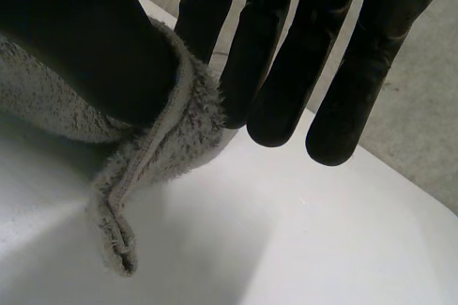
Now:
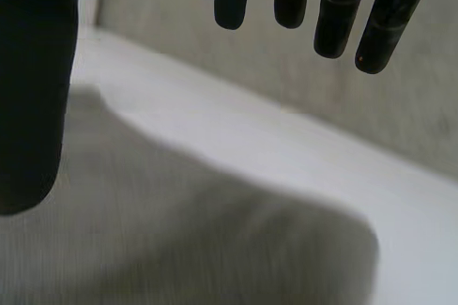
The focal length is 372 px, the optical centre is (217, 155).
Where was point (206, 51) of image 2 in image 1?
out of view
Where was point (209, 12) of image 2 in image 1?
out of view
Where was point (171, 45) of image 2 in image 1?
out of view
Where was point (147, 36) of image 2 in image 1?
out of view
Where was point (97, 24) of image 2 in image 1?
out of view
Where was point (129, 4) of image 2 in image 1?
out of view
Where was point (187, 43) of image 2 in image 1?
out of view
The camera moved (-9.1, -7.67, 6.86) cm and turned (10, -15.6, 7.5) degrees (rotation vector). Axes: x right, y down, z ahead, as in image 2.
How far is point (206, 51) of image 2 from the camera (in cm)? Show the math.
Same point in image 1: out of view, so can't triangulate
Depth by eye: about 76.3 cm
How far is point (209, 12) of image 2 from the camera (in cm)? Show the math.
Same point in image 1: out of view, so can't triangulate
Depth by eye: about 73.9 cm
